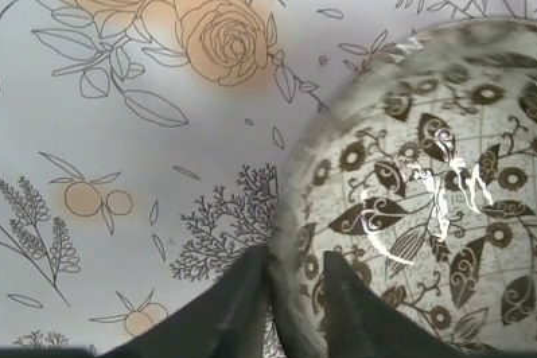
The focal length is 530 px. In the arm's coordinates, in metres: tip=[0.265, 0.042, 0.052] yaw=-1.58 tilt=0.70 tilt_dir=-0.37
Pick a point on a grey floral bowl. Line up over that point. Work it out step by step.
Grey floral bowl: pixel (481, 174)
Where the gripper would land: (266, 228)
Gap right in the picture ~ 0.071 m
Gap up in the picture ~ 0.019 m
Picture right, in the arm's axes = (cos(yaw), sin(yaw)) = (cos(-1.58), sin(-1.58)) = (-0.009, -1.000)
Picture up, in the arm's axes = (-sin(yaw), cos(yaw)) = (1.000, -0.009)
Move = gap right * picture right + gap up * picture up = 0.071 * (-0.009, -1.000) + 0.019 * (1.000, -0.009) = (0.018, -0.071) m
Goal = tip + move = (0.265, 0.042) + (0.018, -0.071) = (0.283, -0.029) m
Length of the move = sqrt(0.018**2 + (-0.071)**2) = 0.073 m
Lined up to begin with (within 0.02 m)? 0.073 >= 0.02, so no
